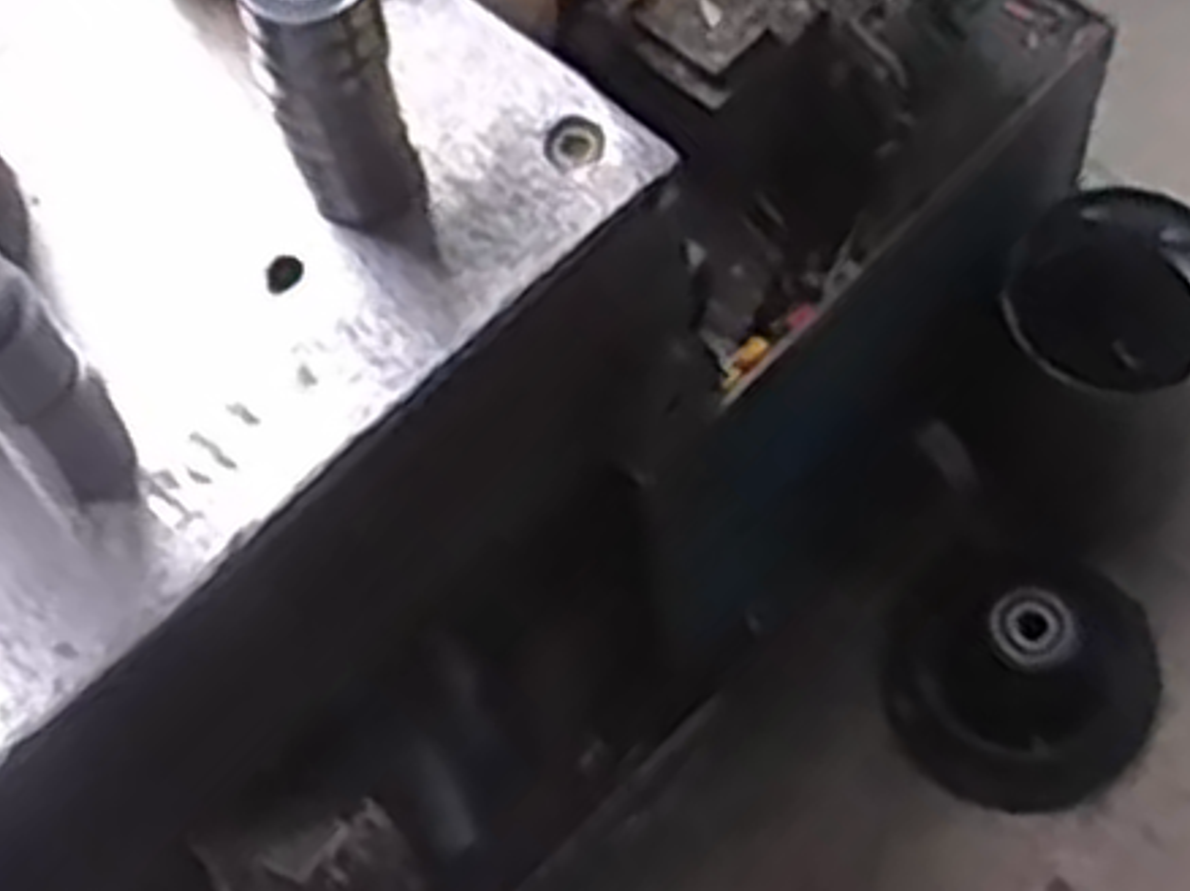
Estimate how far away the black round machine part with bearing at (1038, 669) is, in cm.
97.9
